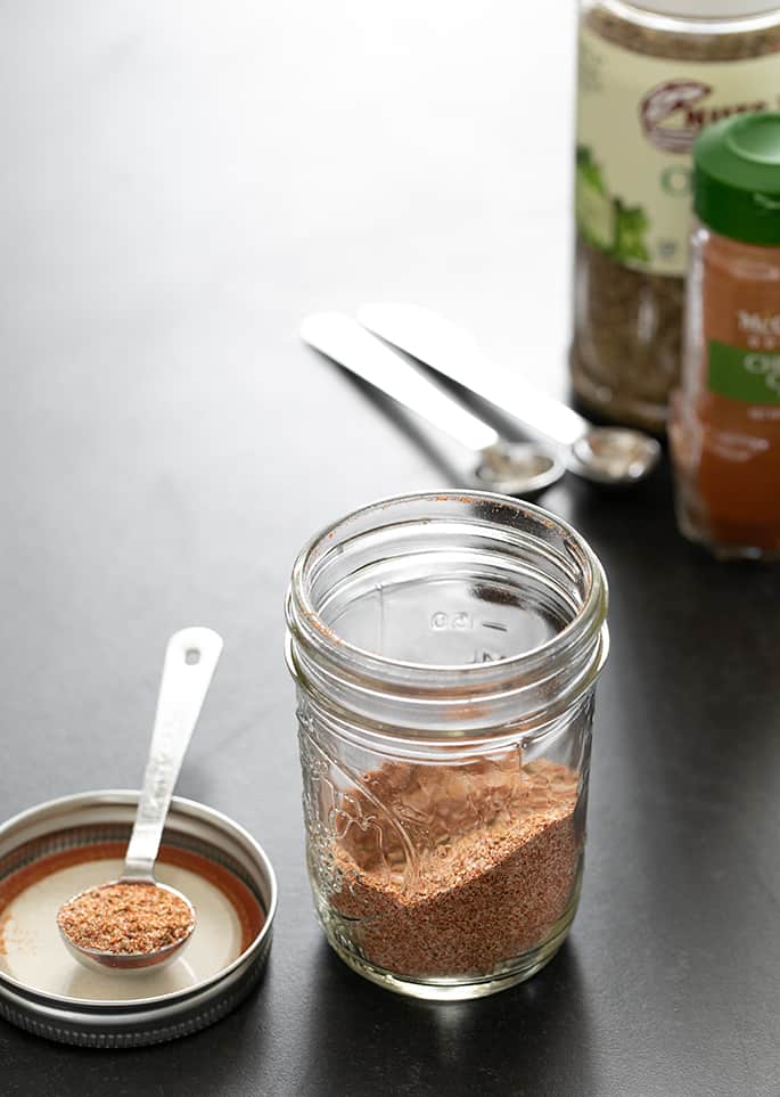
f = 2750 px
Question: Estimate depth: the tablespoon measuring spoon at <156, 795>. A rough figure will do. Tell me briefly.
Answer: Estimated at 70 cm.

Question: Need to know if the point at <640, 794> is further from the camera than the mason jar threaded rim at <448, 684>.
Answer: Yes.

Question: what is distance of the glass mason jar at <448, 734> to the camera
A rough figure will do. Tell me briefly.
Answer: Approximately 62 cm.

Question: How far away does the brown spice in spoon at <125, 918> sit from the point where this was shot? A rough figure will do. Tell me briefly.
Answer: About 67 cm.

